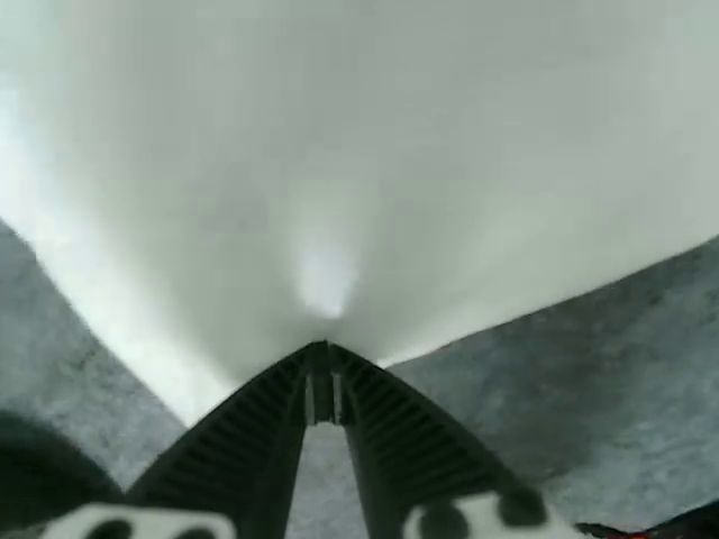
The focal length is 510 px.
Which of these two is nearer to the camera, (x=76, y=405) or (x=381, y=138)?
(x=381, y=138)

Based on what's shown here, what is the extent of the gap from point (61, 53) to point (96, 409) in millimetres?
94

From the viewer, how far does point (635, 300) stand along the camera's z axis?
139 millimetres

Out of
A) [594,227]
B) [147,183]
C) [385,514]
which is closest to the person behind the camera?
[385,514]

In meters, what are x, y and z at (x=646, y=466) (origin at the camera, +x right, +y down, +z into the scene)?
(0.111, 0.075, 0.194)

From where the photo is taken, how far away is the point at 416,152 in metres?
0.106

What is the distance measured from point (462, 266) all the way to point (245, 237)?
0.053 metres

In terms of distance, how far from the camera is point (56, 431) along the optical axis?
143 mm

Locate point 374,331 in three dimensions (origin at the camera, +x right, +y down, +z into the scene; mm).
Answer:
(5, 16, 135)

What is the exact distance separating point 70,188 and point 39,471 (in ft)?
0.318

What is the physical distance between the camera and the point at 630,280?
0.135 metres

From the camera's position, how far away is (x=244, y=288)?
121mm

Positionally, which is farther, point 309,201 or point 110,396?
point 110,396

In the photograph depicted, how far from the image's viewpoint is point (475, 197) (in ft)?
0.373

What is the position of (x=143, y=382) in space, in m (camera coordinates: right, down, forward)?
(-0.057, 0.030, 0.136)

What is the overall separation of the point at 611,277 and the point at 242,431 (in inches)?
3.94

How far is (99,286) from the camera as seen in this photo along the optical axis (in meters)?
0.116

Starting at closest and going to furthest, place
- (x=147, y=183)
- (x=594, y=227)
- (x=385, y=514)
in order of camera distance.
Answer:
1. (x=385, y=514)
2. (x=147, y=183)
3. (x=594, y=227)

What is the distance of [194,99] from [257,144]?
0.014 m

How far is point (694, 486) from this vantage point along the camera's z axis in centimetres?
21.0

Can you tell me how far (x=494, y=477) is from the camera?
8.5cm

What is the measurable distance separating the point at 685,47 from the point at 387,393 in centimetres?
9.1

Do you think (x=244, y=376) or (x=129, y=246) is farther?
(x=244, y=376)
